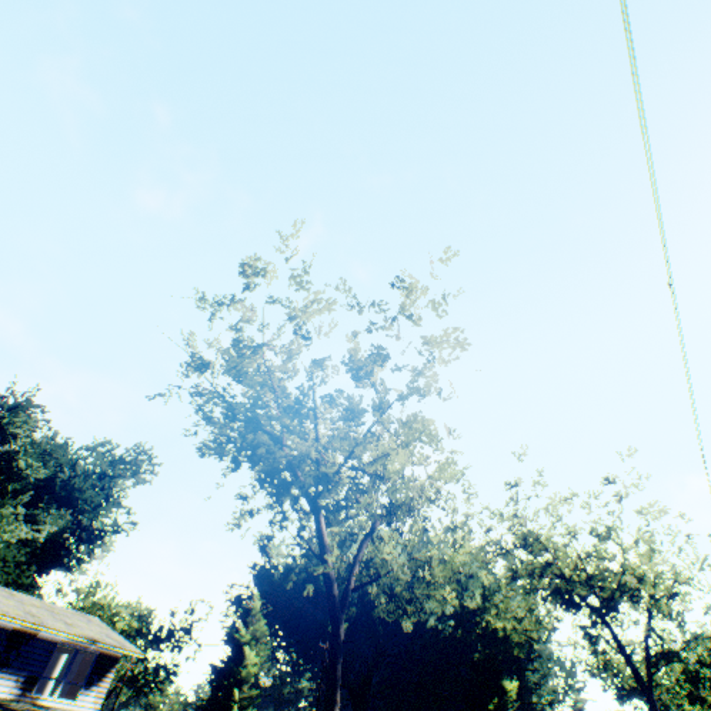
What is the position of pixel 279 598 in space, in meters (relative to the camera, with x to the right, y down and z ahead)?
(-11.11, 36.56, 66.84)

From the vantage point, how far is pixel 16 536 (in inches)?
1341

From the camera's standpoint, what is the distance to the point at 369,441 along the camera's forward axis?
16599 mm

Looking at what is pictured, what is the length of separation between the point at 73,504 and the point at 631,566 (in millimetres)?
50788

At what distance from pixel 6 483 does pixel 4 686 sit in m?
23.2

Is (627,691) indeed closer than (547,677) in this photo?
Yes

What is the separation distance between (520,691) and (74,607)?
2422 inches

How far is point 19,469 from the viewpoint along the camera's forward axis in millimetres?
40422

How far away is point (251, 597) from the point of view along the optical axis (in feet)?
233

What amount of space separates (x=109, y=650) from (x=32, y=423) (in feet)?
80.4

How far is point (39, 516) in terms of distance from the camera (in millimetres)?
37461

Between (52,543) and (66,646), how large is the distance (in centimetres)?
1777

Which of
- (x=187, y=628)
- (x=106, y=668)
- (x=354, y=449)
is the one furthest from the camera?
(x=187, y=628)

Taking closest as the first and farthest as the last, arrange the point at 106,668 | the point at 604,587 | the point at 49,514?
the point at 106,668
the point at 604,587
the point at 49,514

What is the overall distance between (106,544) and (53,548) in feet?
13.1

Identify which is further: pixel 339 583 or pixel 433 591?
pixel 339 583

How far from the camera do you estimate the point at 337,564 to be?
86.4 ft

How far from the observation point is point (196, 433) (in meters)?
20.7

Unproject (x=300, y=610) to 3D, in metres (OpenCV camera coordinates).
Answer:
(-7.49, 36.07, 62.68)

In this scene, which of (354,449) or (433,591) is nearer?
(354,449)

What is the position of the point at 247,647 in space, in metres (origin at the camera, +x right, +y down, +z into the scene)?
(-10.89, 30.20, 46.06)

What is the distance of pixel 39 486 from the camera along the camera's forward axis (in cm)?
4195

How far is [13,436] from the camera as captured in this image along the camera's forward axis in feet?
136
